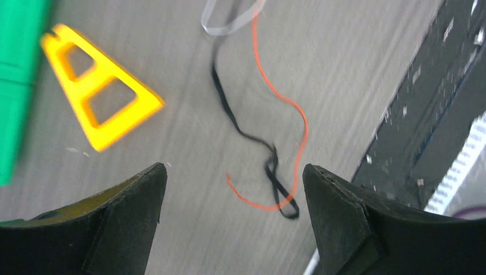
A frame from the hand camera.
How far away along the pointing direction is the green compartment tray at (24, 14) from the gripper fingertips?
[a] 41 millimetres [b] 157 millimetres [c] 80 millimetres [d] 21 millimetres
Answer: b
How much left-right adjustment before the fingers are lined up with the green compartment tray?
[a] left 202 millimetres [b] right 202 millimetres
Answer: a
